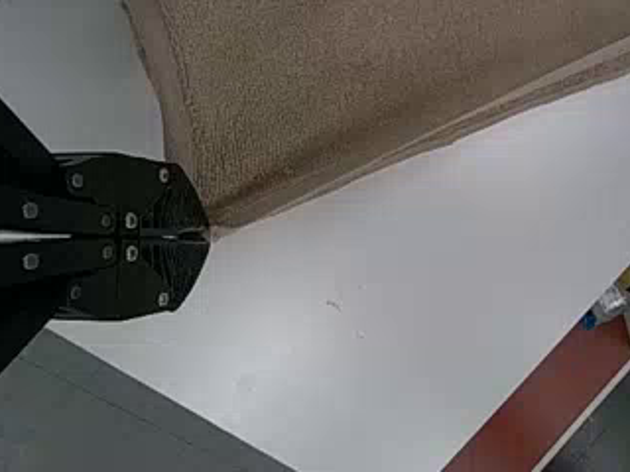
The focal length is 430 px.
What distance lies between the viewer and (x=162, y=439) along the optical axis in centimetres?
132.8

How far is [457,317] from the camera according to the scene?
1.440 ft

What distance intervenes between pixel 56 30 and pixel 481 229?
0.361 m

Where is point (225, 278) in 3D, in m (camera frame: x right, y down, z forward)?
(-0.065, 0.031, 0.318)

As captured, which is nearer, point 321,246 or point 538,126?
point 321,246

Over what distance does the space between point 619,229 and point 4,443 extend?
1.429 meters

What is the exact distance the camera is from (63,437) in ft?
3.938

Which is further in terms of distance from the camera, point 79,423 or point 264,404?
point 79,423

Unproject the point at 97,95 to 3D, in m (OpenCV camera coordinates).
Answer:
(-0.121, -0.079, 0.248)

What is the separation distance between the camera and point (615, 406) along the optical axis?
8.880ft

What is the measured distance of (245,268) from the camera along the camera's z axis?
12.66 inches

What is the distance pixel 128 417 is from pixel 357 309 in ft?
3.740

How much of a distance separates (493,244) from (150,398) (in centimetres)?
115.8

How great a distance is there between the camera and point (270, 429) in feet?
1.268

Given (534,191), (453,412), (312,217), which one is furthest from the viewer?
(453,412)

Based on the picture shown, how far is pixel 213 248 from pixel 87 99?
0.387 ft

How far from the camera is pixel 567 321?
0.529 metres

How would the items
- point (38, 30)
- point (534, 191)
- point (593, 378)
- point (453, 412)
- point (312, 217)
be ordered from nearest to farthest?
point (38, 30) < point (312, 217) < point (534, 191) < point (453, 412) < point (593, 378)

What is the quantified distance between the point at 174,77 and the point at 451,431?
19.00 inches

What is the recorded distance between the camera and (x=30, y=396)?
1.126 metres

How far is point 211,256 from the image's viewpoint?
0.308m

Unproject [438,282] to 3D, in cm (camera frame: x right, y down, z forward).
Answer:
(12.0, 4.5, 40.9)

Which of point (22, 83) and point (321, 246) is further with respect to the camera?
point (321, 246)
